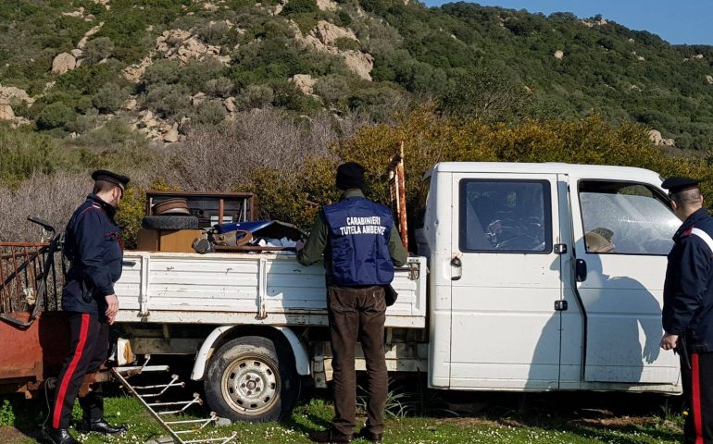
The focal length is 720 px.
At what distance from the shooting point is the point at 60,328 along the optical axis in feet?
18.6

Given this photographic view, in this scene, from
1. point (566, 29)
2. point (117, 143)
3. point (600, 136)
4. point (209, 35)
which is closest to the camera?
point (600, 136)

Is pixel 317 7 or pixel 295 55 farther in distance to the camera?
pixel 317 7

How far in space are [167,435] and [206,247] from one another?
5.16 ft

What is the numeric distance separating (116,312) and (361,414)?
2232 mm

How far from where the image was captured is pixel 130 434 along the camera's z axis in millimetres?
5570

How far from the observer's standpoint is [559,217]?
572 cm

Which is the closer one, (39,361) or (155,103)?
(39,361)

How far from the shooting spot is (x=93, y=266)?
511cm

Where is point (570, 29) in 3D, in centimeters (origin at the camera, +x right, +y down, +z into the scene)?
(2018, -1817, 6800)

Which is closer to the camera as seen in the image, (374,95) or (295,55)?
(374,95)

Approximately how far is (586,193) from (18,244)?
4.66 meters

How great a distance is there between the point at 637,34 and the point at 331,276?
78.2 metres

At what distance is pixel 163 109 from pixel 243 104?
498 centimetres

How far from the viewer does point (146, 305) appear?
570 centimetres

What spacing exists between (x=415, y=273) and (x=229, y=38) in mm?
43303

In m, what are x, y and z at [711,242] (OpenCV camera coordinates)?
(2.33, 0.14, 4.74)

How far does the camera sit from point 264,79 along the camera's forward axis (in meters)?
38.8

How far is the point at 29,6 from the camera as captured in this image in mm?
54469

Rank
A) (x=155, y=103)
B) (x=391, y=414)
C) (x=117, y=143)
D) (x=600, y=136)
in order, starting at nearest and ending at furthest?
(x=391, y=414)
(x=600, y=136)
(x=117, y=143)
(x=155, y=103)

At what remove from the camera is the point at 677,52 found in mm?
72000

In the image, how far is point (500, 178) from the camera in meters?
5.79

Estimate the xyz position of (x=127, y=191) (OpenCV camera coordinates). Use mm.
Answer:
(-4464, -604, 14070)
